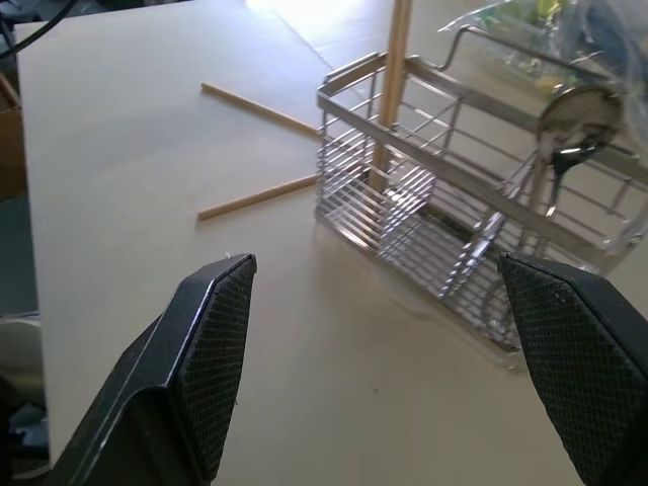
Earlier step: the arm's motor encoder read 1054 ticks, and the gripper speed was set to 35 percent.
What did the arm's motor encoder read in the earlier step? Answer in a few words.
1054 ticks
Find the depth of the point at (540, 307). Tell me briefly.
The point at (540, 307) appears at a camera distance of 3.2in.
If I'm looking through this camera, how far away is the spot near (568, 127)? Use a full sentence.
The camera sees the spot near (568, 127) at a depth of 8.5in.
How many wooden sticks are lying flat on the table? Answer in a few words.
Two sticks.
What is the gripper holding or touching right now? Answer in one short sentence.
The gripper is open and isn't holding anything.
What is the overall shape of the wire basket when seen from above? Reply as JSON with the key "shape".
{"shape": "rectangular"}
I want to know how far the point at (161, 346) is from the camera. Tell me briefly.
The point at (161, 346) is at a depth of 2.4in.
